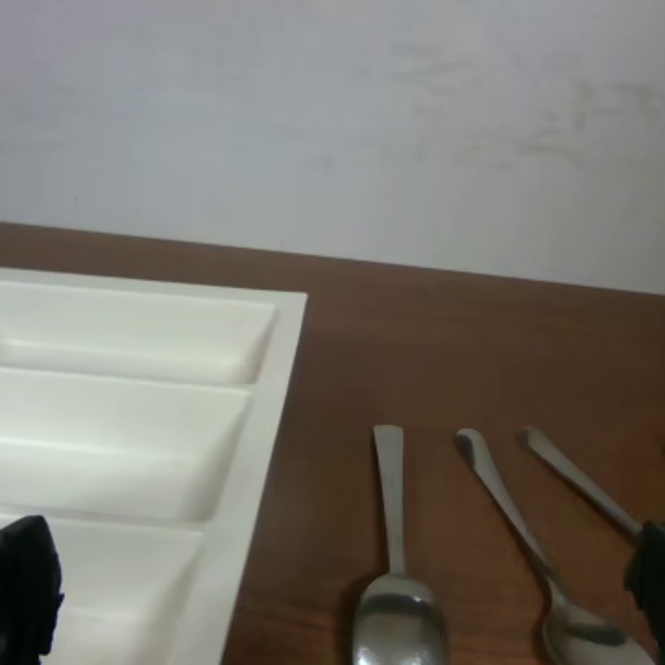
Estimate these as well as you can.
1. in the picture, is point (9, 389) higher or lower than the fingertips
higher
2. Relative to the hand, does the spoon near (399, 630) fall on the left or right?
right
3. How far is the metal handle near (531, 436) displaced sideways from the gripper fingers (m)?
right by 0.121
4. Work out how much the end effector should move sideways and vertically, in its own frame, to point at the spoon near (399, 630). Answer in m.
right by 0.024, then down by 0.156
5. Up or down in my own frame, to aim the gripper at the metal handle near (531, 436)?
down
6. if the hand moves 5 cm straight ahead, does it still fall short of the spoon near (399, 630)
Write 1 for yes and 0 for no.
1
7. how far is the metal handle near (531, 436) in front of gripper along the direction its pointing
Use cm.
25.7
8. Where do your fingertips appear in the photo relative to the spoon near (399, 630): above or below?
above
